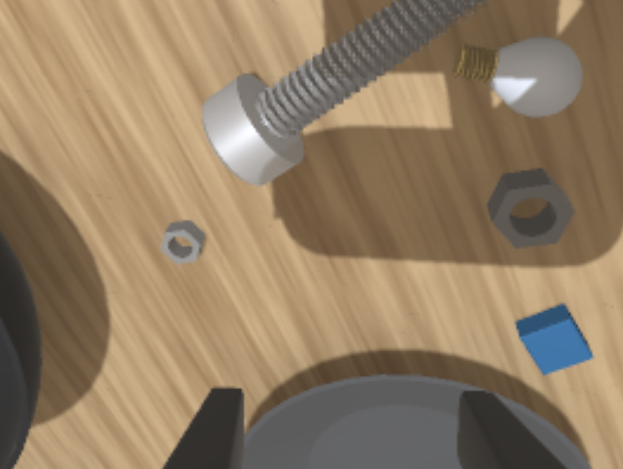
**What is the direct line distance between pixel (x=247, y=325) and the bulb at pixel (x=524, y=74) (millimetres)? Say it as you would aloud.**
One hundred sixty-nine millimetres.

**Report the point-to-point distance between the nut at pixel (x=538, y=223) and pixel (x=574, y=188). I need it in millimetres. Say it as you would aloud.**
Nineteen millimetres.

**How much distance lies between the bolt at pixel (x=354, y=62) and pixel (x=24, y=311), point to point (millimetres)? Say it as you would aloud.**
One hundred fifty-five millimetres.

